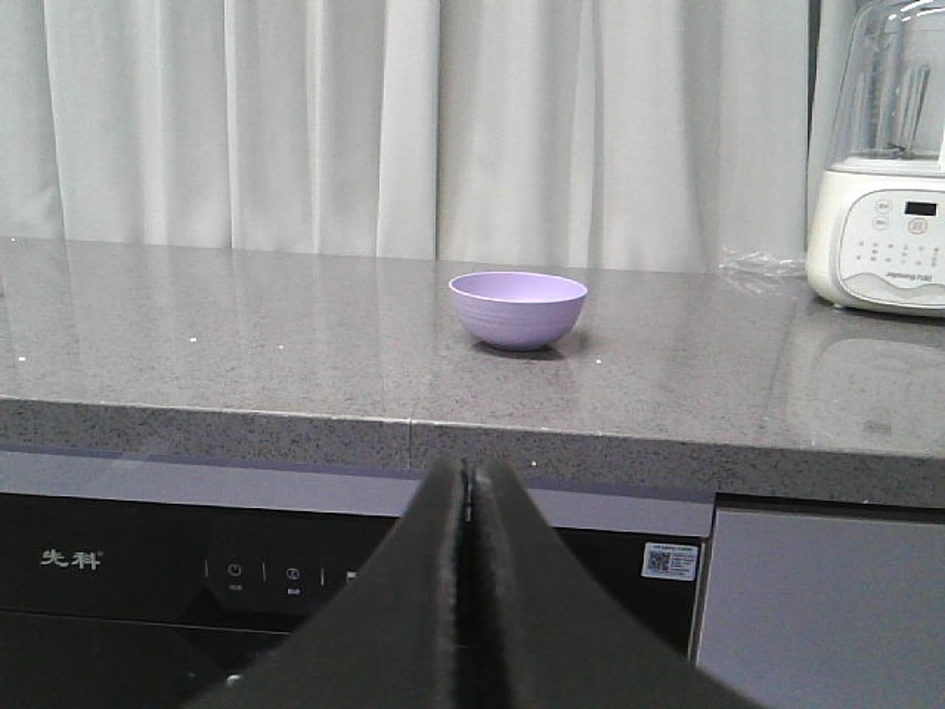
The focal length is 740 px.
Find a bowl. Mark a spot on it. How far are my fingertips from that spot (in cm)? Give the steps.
Where the fingertips would meet: pixel (473, 516), depth: about 12.0 cm
Bowl: pixel (510, 309), depth: about 65.1 cm
Forward = object depth - fingertip depth = 65.1 - 12.0 = 53.1 cm
Right of the fingertips: about 3.3 cm
Down from the fingertips: about -5.0 cm
Total distance = sqrt(forward^2 + right^2 + down^2) = sqrt(53.1^2 + 3.3^2 + (-5.0)^2) = 53.4 cm
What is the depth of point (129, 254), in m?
1.091
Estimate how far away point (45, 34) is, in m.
1.108
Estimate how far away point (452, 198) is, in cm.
113.8
